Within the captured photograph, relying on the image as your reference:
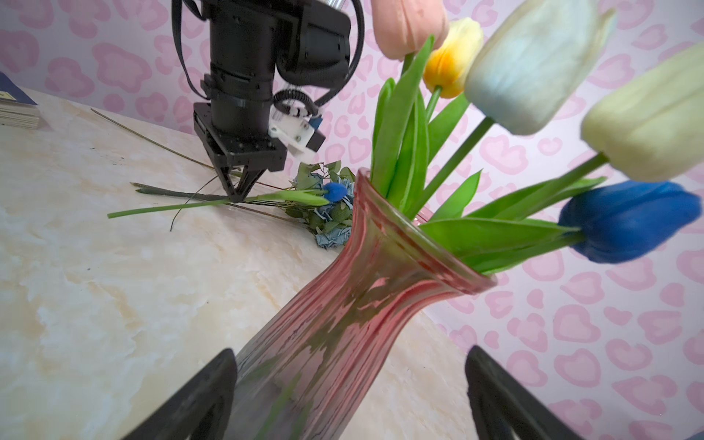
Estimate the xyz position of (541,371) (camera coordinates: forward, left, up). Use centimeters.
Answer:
(51.0, -39.7, -29.1)

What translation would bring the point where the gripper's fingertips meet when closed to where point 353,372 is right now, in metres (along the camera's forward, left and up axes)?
(0.055, -0.003, -0.036)

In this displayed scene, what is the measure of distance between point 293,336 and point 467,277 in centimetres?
10.9

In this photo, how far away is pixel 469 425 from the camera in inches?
14.53

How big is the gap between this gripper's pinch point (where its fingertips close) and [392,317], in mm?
52

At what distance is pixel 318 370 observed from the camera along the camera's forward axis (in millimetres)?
147

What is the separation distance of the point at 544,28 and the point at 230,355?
15.1 centimetres

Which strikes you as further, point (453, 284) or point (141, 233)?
point (141, 233)

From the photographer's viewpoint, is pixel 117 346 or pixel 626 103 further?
pixel 117 346

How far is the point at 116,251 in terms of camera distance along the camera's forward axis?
9.95 inches

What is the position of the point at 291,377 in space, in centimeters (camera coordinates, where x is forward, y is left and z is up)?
(15.1, 3.6, -9.0)

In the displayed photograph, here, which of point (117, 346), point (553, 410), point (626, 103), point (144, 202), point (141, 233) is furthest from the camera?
point (553, 410)

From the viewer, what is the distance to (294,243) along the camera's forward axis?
0.474m

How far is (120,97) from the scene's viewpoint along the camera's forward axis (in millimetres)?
511

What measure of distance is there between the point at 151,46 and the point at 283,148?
0.483 metres

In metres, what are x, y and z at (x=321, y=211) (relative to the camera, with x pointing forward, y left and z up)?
(0.510, 0.058, 0.018)

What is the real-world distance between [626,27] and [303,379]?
756 mm

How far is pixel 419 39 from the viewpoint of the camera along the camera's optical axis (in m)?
0.114

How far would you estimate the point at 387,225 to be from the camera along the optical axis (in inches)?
4.53

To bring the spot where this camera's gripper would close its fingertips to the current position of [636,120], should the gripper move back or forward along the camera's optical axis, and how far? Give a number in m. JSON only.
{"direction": "back", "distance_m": 0.017}

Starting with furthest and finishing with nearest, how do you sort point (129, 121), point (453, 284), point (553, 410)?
point (553, 410), point (129, 121), point (453, 284)

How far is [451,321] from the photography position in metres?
0.586

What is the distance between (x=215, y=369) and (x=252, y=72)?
223mm

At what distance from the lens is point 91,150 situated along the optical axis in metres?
0.343

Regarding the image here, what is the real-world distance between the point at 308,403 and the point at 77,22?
66.4cm

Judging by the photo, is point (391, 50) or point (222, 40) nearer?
point (391, 50)

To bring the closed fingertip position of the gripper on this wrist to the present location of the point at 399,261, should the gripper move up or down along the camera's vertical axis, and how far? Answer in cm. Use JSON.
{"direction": "up", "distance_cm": 3.2}
